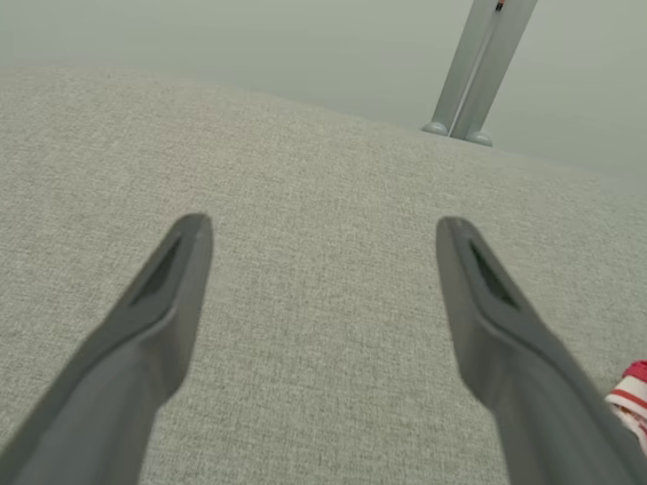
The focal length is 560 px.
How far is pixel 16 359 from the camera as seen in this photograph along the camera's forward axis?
8.94 inches

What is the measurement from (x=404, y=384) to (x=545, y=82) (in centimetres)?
65.2

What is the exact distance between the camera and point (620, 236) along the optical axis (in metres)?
0.395

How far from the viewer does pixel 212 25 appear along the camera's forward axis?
738mm

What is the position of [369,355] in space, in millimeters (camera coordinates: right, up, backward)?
(21, -51, -263)

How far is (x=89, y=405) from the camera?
6.6 centimetres

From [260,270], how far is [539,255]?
17.7cm

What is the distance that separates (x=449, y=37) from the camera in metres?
0.742

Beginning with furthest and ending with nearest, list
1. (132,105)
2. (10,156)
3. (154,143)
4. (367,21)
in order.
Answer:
1. (367,21)
2. (132,105)
3. (154,143)
4. (10,156)

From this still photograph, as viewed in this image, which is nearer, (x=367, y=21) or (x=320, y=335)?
(x=320, y=335)

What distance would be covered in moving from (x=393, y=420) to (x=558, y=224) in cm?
21.6

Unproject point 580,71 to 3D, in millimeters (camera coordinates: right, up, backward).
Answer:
(352, 236, -758)

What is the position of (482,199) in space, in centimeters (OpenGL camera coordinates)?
(11.2, 3.1, -39.4)

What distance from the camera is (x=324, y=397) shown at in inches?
9.54

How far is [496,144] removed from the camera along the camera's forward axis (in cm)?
83.5

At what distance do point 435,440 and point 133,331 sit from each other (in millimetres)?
191

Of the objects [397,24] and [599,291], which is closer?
[599,291]

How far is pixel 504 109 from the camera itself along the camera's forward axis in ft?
2.630

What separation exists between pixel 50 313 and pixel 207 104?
0.240m

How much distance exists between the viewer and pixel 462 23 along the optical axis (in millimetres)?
730

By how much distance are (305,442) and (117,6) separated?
69.5 centimetres

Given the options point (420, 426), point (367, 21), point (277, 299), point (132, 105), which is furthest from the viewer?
point (367, 21)

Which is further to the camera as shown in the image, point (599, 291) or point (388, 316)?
point (599, 291)
